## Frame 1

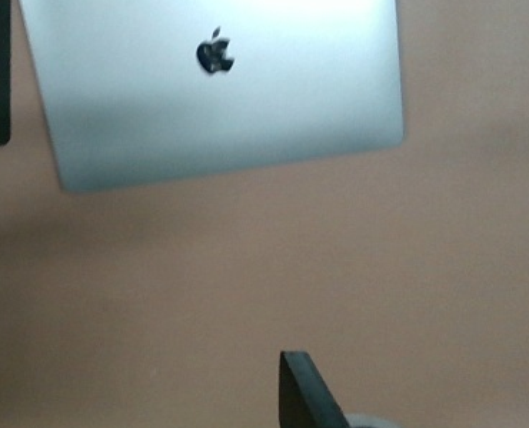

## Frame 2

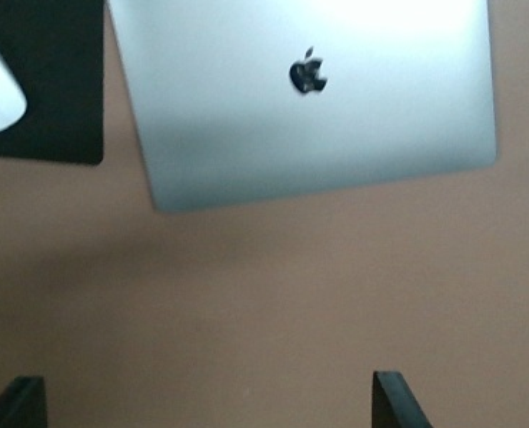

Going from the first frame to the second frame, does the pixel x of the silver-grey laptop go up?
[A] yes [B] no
A
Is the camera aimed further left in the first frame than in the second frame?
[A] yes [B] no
B
